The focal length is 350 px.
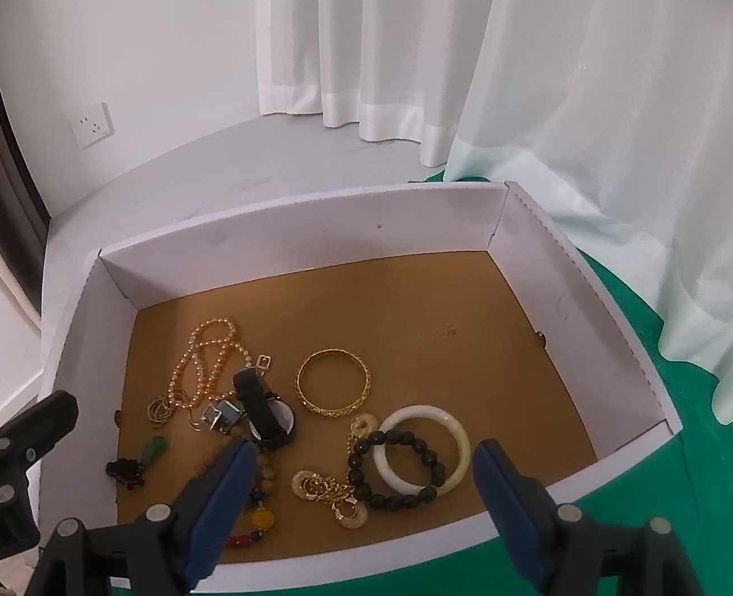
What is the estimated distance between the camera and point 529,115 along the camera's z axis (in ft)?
1.385

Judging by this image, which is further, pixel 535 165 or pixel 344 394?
pixel 535 165

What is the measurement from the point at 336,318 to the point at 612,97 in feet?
1.485

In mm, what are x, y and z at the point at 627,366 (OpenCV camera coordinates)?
(211, 47, 216)

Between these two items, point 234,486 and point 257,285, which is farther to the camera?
point 257,285

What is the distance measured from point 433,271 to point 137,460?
367 mm

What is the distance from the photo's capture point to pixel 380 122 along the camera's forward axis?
653 millimetres

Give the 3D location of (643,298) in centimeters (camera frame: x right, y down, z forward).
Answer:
(40.4, -1.5, 38.6)

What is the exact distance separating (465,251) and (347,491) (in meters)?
0.311

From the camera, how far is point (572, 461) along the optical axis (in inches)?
9.70

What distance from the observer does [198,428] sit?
26.2 centimetres

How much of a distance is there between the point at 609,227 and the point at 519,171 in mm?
168

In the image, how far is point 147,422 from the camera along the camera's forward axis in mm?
261

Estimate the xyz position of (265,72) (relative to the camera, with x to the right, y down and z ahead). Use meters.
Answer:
(-0.255, -0.600, 0.739)

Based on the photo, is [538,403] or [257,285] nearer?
[538,403]

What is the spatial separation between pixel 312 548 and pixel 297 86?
908 mm

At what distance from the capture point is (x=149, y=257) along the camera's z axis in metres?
0.310

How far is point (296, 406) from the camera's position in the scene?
0.924 feet

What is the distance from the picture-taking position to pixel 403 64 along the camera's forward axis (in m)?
0.553

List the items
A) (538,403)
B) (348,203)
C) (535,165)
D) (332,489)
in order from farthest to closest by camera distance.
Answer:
(535,165) > (348,203) > (538,403) > (332,489)

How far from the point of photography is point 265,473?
0.235 m

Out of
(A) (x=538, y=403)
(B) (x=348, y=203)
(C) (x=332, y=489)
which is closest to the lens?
(C) (x=332, y=489)

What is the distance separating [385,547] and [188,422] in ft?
0.702
